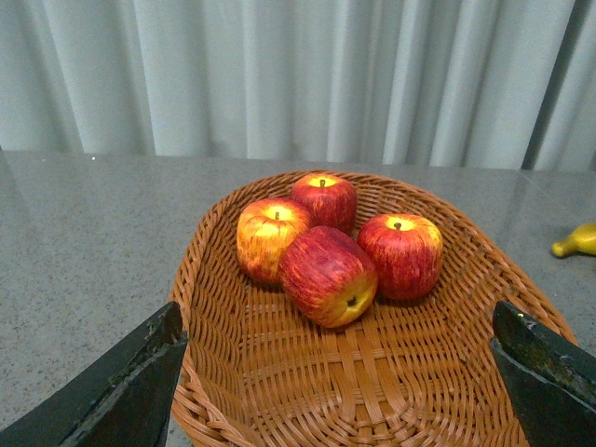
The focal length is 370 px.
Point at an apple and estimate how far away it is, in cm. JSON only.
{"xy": [328, 275], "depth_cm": 25.4}
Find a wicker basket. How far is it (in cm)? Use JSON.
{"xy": [406, 376], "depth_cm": 25.1}
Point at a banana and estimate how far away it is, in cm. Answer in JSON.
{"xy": [580, 241], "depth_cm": 40.7}
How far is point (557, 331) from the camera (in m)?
0.217
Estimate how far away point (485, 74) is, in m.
0.611
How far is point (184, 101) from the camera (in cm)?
62.0
